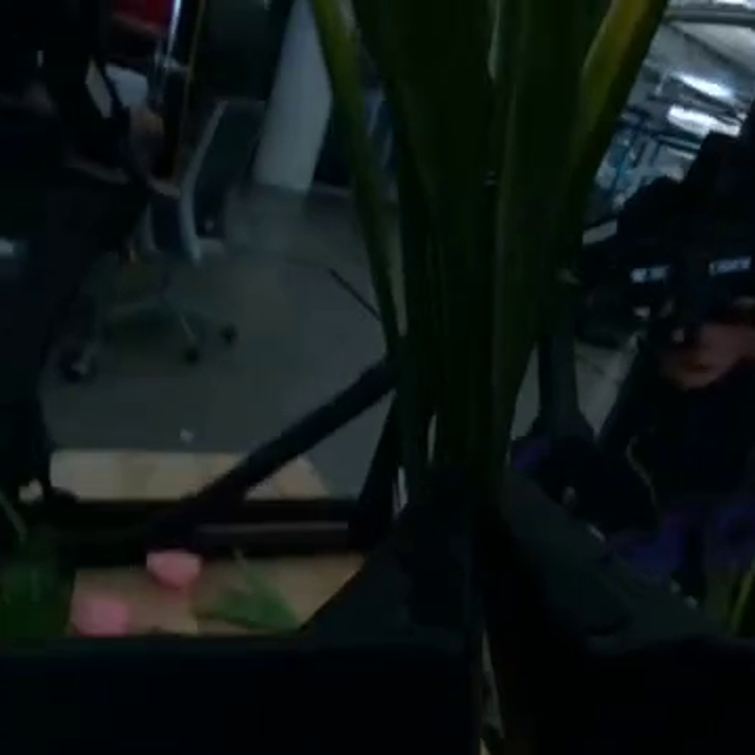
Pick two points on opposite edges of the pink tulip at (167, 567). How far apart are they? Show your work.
Physical size ≈ 4.5 cm
Endpoints: (147, 563), (198, 575)
Apparent size = √((198 - 147)² + (575 - 563)²) = 52 px
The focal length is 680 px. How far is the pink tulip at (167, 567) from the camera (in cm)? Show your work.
Depth = focal length × physical size / apparent size = 680 × 4.5 / 52 = 58.8 cm
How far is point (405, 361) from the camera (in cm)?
9.3
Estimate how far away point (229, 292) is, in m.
3.981
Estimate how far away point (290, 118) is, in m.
5.339
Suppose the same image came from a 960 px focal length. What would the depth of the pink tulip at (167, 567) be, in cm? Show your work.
Depth = focal length × physical size / apparent size = 960 × 4.5 / 52 = 83.1 cm
